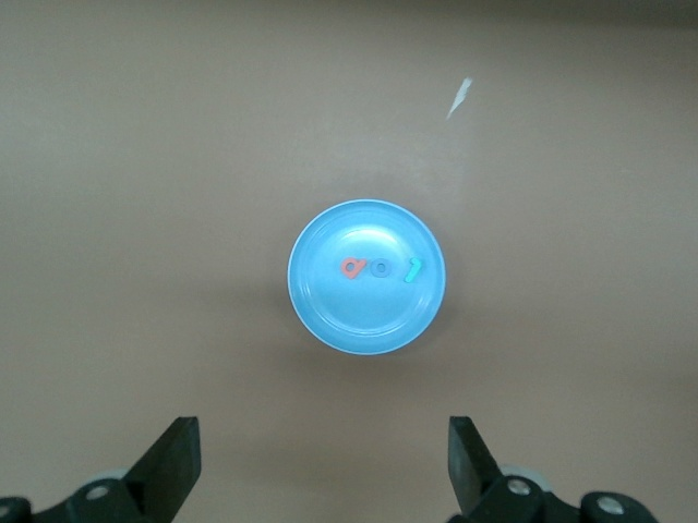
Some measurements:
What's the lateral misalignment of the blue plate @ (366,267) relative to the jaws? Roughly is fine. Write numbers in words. right by three centimetres
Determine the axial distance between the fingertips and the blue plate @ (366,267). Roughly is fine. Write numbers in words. thirty-nine centimetres
